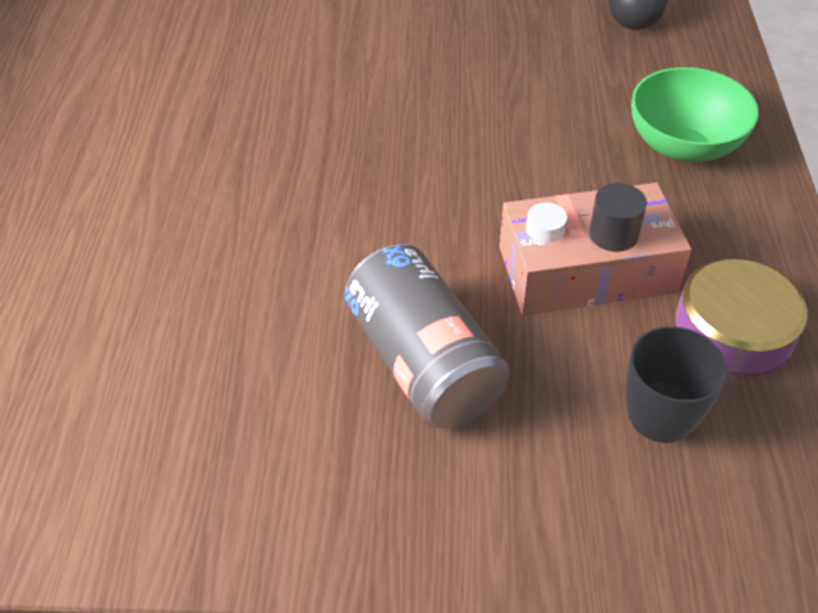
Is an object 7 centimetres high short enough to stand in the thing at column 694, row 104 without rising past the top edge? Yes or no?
No
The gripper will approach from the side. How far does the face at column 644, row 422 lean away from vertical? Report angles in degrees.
10
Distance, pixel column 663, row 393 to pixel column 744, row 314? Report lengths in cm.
8
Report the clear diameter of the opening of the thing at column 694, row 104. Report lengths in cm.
10
